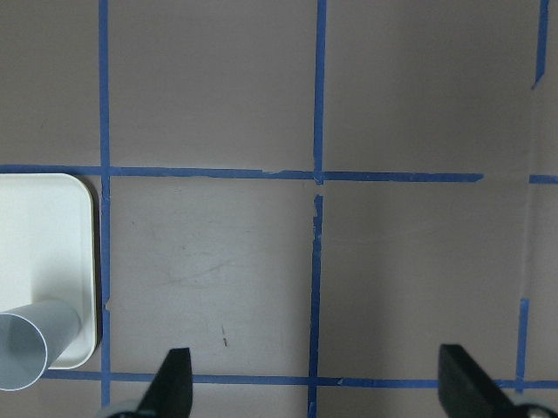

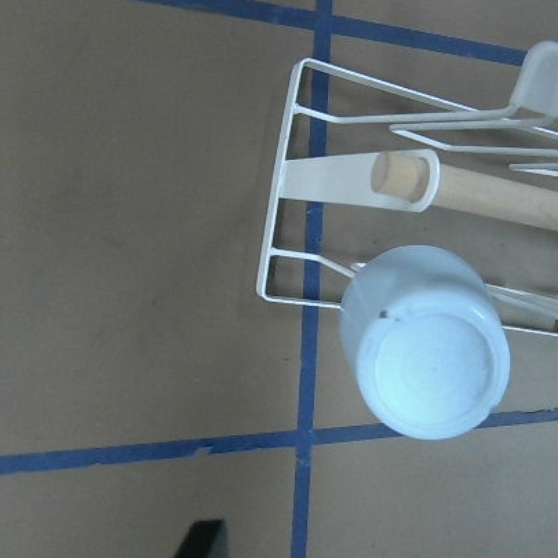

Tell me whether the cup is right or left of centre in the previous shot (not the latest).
left
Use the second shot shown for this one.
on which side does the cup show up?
right
